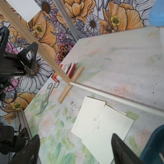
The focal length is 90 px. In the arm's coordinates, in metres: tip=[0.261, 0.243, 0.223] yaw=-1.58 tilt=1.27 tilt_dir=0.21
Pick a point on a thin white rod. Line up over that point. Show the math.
Thin white rod: at (116, 98)
Spot straight below the gripper: (123, 160)
Offset right in the image: about 0.030 m (measured in the arm's xy plane; from this camera angle, the point appears left of the landing spot)
Offset up in the image: about 0.148 m
Image right, in the arm's axes = (cos(yaw), sin(yaw)) = (cos(-1.58), sin(-1.58)) = (-0.009, -1.000)
Image up, in the arm's axes = (-sin(yaw), cos(yaw)) = (1.000, -0.009)
Move = offset right * image right + offset up * image up = 0.030 * (-0.009, -1.000) + 0.148 * (1.000, -0.009) = (0.148, -0.031) m
Target = tip + move = (0.261, 0.243) + (0.148, -0.031) = (0.409, 0.212) m
Length of the move = sqrt(0.148^2 + (-0.031)^2) = 0.151 m
Lined up before the move (within 0.02 m)? 0.151 >= 0.02, so no
